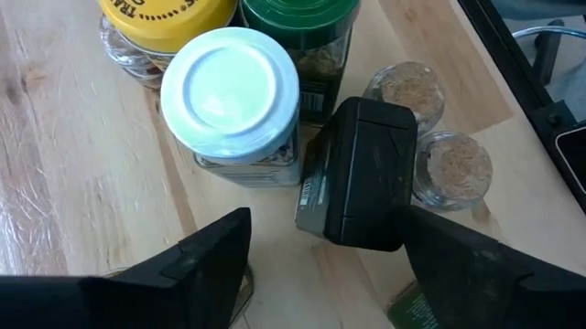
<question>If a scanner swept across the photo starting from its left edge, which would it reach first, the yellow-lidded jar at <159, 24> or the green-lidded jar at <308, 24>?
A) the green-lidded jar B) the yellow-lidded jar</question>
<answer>B</answer>
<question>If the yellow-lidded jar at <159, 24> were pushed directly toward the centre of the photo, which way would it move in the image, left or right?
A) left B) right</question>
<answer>B</answer>
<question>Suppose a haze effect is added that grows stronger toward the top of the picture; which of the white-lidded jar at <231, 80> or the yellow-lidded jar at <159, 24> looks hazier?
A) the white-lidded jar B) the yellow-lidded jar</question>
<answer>B</answer>
